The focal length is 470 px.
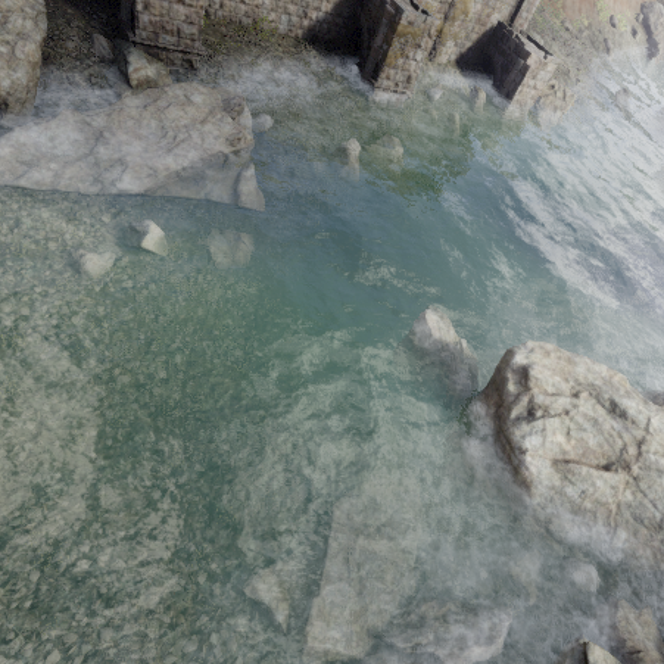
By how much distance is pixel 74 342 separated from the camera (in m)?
11.7

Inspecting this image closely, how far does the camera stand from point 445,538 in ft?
36.0

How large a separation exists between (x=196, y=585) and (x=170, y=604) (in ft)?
1.72

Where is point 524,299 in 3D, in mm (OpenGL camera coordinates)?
(7763, 1287, -18136)

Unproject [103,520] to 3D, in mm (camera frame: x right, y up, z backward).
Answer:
(-4372, -3687, -9623)

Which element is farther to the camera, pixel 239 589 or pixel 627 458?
pixel 627 458

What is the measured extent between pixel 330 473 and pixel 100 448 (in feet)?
16.4

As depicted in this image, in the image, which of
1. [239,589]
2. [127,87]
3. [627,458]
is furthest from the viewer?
[127,87]

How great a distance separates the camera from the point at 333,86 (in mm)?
21384

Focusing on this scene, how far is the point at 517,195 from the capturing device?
22.8 m

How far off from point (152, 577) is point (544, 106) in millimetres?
30443

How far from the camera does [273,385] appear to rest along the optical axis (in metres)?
12.6

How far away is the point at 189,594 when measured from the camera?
911cm

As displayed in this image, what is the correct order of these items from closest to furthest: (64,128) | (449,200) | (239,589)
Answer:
(239,589) → (64,128) → (449,200)

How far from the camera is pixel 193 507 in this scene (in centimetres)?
1019

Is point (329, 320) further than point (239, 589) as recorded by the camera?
Yes

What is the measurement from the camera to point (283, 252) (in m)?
15.5

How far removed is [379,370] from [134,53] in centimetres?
1295

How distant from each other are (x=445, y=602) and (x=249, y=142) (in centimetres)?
1472

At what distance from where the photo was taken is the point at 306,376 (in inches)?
516

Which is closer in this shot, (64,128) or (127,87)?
(64,128)

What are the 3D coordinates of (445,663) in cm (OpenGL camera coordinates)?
(209, -609, -822)

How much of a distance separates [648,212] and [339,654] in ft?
92.4
